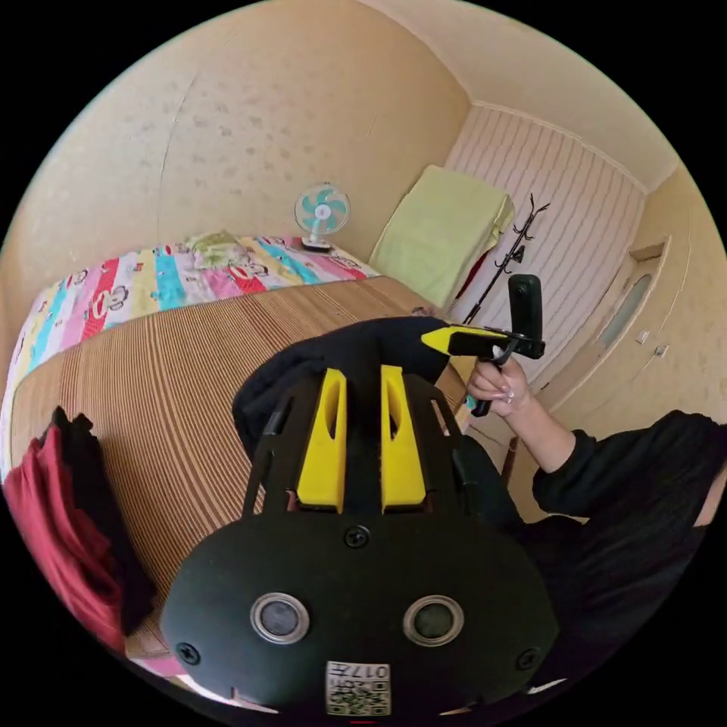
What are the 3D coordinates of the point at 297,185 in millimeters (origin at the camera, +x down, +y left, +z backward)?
(-1220, 441, -1050)

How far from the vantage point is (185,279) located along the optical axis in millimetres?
631

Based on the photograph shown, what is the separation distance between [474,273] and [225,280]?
6.965ft

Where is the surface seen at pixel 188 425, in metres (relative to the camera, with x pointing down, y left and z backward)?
(0.107, 0.355, -0.337)

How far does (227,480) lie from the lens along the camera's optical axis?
30.6cm

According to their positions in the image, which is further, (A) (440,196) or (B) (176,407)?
(A) (440,196)

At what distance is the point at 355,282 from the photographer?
105.1 cm

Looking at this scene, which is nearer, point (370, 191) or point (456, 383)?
point (456, 383)

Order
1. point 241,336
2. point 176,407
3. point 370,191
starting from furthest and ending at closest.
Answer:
point 370,191 > point 241,336 > point 176,407

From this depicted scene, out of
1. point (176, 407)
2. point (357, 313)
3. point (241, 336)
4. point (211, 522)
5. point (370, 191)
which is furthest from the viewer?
point (370, 191)

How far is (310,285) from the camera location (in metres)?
0.891

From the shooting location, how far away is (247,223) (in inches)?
40.57

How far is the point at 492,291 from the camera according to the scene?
6.132 feet

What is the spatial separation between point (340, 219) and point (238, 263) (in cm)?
70.4

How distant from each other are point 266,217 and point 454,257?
1519mm

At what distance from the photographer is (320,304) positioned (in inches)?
31.72

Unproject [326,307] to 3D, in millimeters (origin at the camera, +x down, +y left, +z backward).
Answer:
(-252, 149, -803)

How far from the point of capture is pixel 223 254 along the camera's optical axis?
31.77 inches

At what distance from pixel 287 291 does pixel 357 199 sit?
49.13 inches

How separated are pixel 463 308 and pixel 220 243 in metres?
2.160

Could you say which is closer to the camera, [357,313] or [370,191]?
[357,313]

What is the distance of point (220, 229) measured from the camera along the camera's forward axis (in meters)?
0.939

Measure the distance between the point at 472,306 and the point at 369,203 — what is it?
1.410 m
